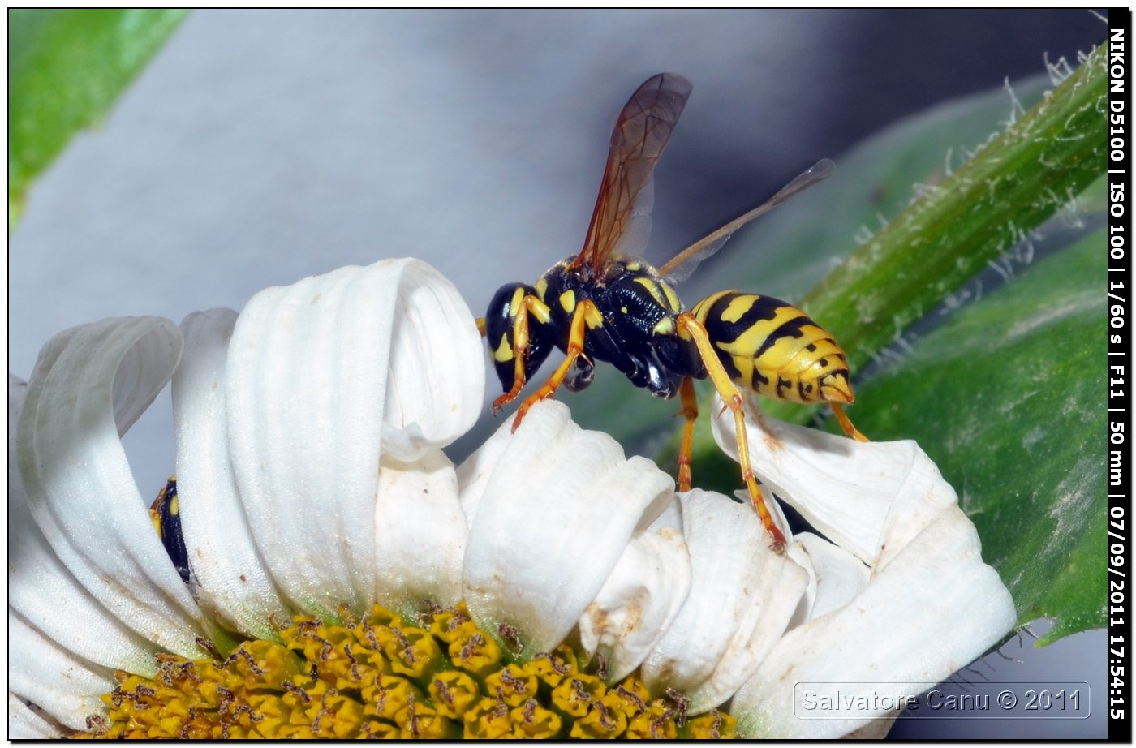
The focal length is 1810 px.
### What's the z-distance of the white daisy flower from the camera? Tell me briefly.
About 0.063 m from the camera.

### I'd like to know the distance between the white daisy flower at (437,546) and the wasp at (652,307). Tell me briefly.
Around 0.016 m, point to point.

### What's the camera's distance to the wasp at (652,307)? Tell me briefly.
About 0.074 m from the camera.

### need distance point (63,351) to point (240,432)
Tell me briefly.
Estimated: 0.008 m.

### If you stretched a string from point (63,432) straight to point (1096,112), how long would it be? Tell me briefly.
The distance is about 0.042 m.

